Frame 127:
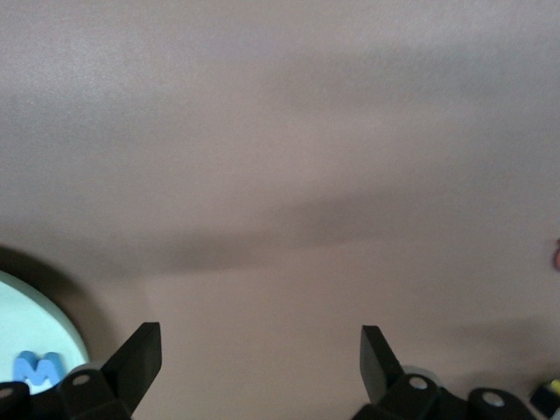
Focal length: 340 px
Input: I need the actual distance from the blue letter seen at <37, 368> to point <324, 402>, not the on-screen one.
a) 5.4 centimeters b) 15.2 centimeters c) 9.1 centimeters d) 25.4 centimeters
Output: d
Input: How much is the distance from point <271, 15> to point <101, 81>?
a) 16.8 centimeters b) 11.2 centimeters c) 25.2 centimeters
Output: b
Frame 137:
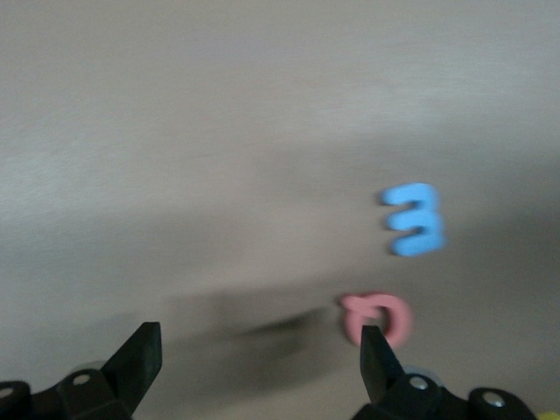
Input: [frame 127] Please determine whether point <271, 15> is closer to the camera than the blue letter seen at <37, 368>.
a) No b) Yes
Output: b
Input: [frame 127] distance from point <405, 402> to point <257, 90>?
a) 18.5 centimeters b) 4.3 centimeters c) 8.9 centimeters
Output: a
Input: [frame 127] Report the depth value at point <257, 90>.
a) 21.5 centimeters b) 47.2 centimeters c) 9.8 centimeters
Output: a
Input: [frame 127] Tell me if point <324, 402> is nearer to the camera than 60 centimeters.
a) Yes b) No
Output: a
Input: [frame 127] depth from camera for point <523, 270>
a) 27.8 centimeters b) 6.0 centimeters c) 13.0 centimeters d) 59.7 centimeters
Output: a
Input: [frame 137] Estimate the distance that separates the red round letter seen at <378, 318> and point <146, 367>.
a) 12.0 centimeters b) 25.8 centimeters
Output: a
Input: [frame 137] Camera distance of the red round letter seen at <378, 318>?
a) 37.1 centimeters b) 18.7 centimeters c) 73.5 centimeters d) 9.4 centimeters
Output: b
